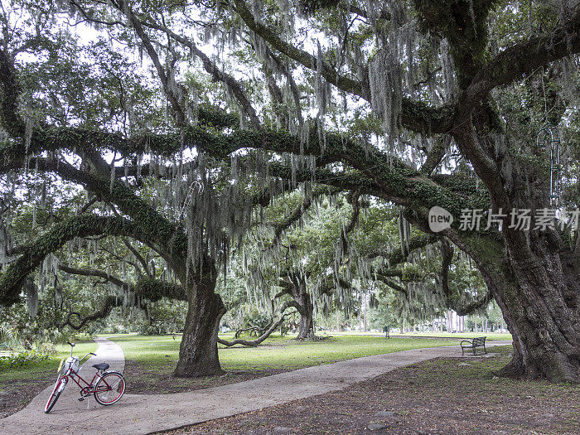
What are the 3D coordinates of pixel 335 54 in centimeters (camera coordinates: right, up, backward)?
(101, 365, -845)

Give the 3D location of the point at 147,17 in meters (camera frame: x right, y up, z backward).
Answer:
(-3.51, 4.93, -9.21)

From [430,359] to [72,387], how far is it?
10.1 m

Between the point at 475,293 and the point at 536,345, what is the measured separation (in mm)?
12194

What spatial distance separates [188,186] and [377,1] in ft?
16.9

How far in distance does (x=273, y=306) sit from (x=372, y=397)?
1520cm

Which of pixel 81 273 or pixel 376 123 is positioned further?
pixel 81 273

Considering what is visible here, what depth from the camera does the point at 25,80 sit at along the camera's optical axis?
7.67 m

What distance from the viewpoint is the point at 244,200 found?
941 centimetres

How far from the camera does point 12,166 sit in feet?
25.0

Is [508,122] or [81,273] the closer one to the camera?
[508,122]

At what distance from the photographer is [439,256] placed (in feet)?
49.9

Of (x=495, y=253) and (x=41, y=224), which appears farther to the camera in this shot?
(x=41, y=224)

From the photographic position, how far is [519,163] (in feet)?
25.6

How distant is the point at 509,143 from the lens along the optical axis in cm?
782

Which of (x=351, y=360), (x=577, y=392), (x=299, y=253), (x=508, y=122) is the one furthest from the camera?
(x=299, y=253)

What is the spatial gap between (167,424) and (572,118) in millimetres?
9260

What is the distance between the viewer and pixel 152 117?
33.5ft

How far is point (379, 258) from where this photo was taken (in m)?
15.9

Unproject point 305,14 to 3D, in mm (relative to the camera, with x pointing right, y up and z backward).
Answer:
(266, 3553, -6603)

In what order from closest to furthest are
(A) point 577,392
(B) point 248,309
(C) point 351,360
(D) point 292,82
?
(A) point 577,392 → (D) point 292,82 → (C) point 351,360 → (B) point 248,309

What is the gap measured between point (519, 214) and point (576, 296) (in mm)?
2249

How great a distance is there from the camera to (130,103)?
969cm
